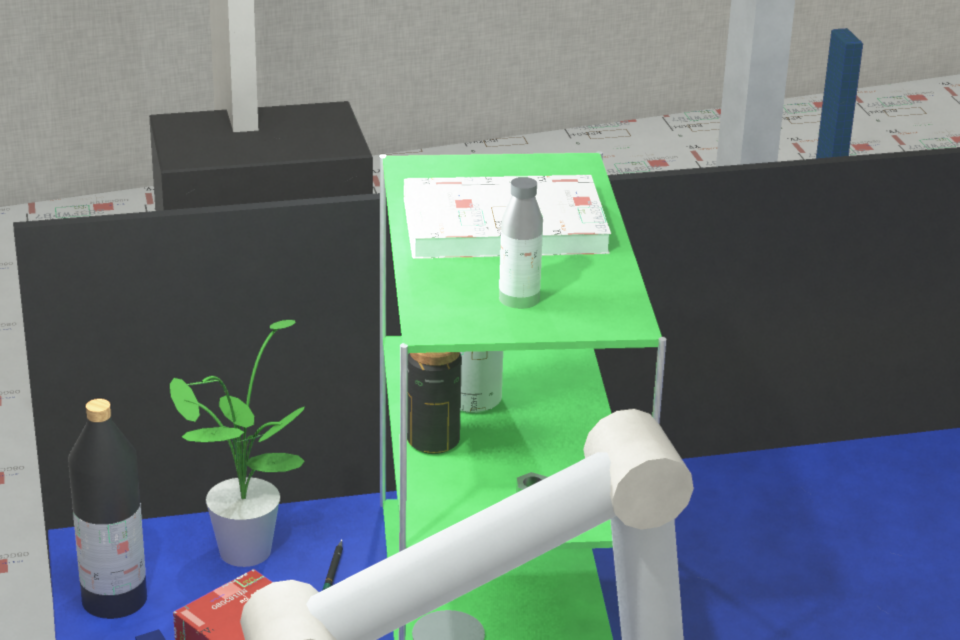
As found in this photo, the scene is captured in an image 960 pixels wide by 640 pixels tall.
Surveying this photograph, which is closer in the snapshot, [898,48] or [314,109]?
[314,109]

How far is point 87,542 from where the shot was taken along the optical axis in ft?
8.43

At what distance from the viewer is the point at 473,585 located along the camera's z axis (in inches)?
79.87

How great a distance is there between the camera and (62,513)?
10.330 ft

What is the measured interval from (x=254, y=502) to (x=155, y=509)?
1.725 feet

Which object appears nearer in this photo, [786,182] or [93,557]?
[93,557]

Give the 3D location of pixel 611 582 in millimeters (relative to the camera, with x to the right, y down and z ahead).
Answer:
(183, 365, 2722)

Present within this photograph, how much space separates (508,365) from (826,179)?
77.8cm

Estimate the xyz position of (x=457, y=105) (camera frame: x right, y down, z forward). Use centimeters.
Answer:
(-6.6, -63.3, 577.7)

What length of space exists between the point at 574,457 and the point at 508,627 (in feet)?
0.94

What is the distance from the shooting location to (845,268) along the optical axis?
326.1 centimetres

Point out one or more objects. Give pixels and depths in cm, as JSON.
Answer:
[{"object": "jar", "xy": [434, 401], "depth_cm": 242.9}, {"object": "pen", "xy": [333, 566], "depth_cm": 272.1}]

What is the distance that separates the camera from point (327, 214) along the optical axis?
2.99 m

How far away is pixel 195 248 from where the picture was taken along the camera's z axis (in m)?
2.97

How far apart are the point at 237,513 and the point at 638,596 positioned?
2.416 ft

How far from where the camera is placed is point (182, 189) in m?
3.65

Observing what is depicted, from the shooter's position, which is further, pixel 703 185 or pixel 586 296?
pixel 703 185

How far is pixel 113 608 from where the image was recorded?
2.62m
